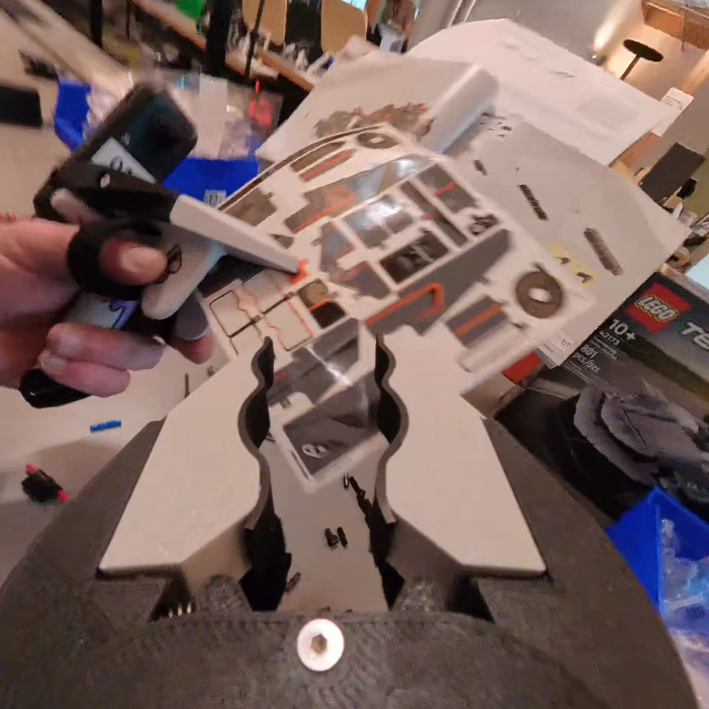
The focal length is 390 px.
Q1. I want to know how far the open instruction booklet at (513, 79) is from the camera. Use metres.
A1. 0.505 m

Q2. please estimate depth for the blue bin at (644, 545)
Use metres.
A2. 0.385 m

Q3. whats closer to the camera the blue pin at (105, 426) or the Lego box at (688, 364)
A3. the blue pin

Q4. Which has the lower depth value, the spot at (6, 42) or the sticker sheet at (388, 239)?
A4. the sticker sheet at (388, 239)

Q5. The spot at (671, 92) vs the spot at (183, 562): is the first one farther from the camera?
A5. yes

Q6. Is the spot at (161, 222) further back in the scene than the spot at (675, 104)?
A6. no

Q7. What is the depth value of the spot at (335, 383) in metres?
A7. 0.160 m

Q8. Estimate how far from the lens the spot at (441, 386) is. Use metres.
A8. 0.107 m

